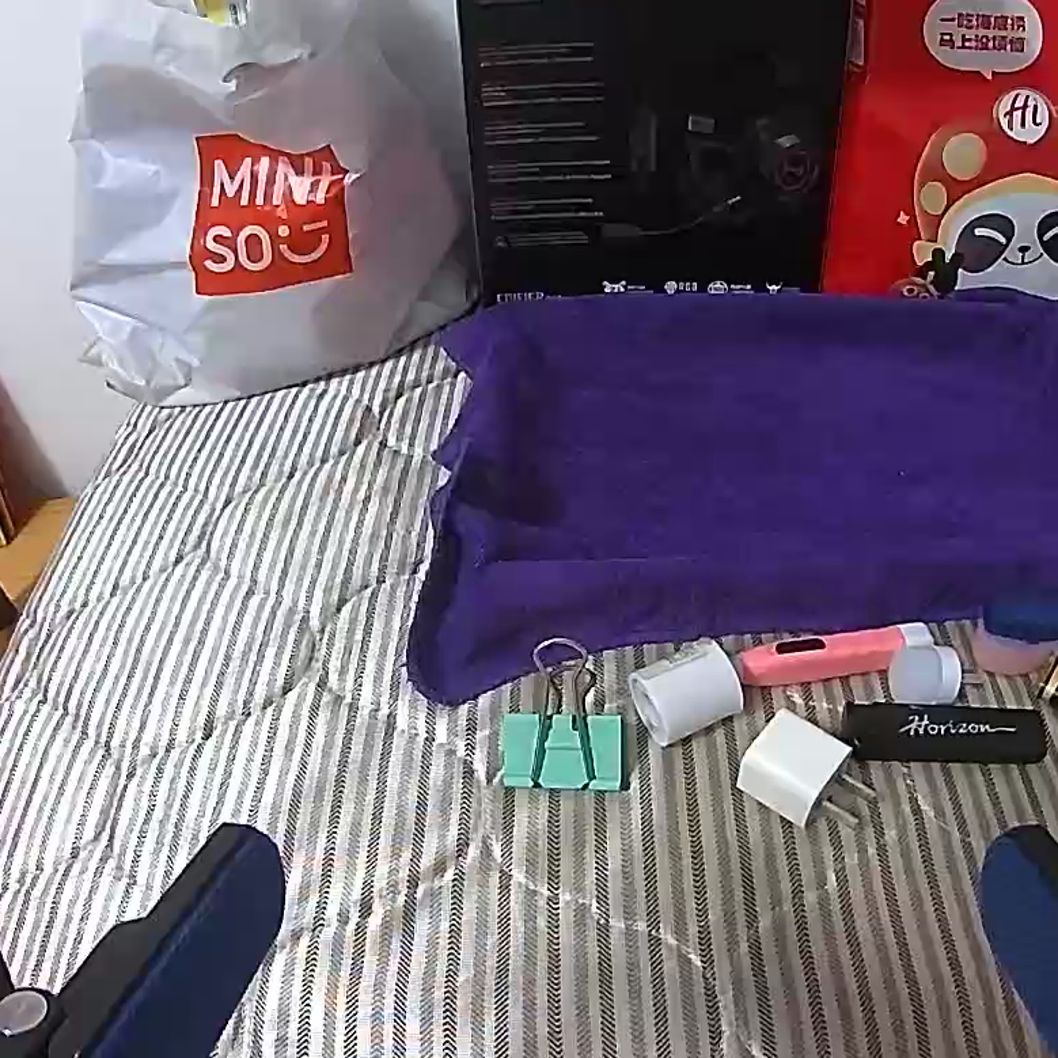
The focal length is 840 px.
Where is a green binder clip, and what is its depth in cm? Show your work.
Location: (561, 743)
Edges: (507, 713), (609, 713)
Size in the image = 609 − 507 = 102 px
Physical size ≈ 3.5 cm
Distance = focal length × physical size / size in the image = 840 × 3.5 / 102 = 28.8 cm
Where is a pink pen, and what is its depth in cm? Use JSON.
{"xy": [854, 652], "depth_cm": 30.5}
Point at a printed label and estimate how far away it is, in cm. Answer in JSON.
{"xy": [266, 211], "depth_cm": 34.7}
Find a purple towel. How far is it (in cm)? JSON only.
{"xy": [674, 467], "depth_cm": 39.0}
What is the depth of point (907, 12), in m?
0.341
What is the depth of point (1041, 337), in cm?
43.7
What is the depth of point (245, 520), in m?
0.377
